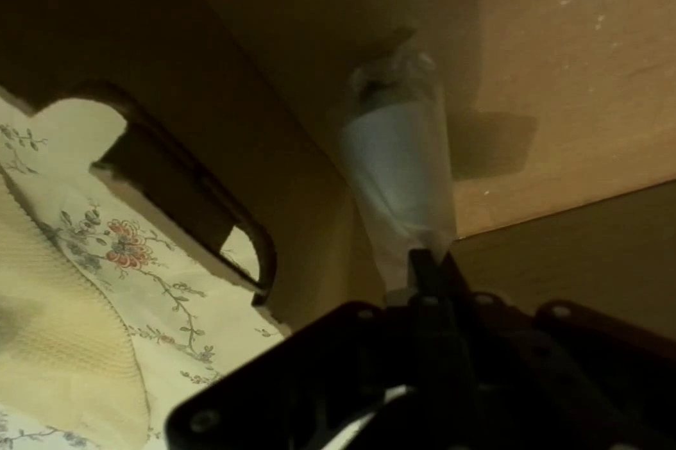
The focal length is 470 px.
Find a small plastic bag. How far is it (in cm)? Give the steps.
Location: (395, 138)
Edges: (382, 58), (409, 250)
Apparent span = √((409 - 382)² + (250 - 58)²) = 194 px
Real span ≈ 7.6 cm
Depth = focal length × real span / apparent span = 470 × 7.6 / 194 = 18.4 cm
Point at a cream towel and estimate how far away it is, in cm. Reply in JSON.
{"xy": [39, 351], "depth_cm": 38.2}
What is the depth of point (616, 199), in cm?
23.2
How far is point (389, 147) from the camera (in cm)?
16.8
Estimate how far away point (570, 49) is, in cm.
18.7
